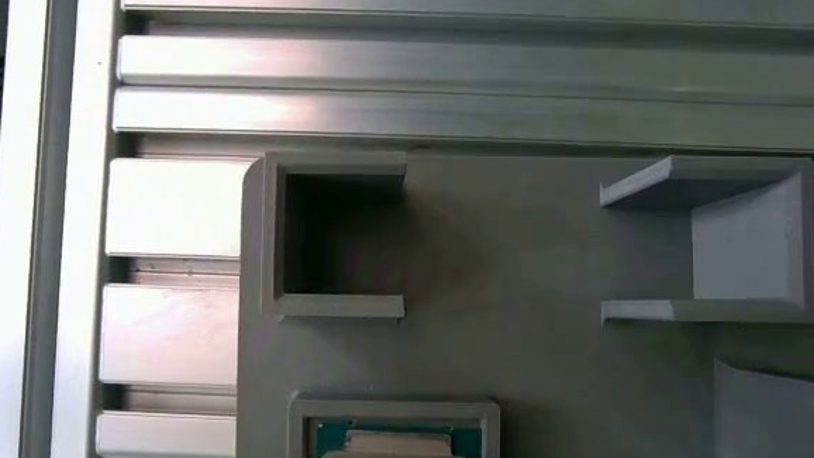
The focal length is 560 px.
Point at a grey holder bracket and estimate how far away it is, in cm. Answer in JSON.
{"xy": [747, 202], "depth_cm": 14.2}
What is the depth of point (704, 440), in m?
0.163
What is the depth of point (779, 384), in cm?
14.2
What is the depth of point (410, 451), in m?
0.149
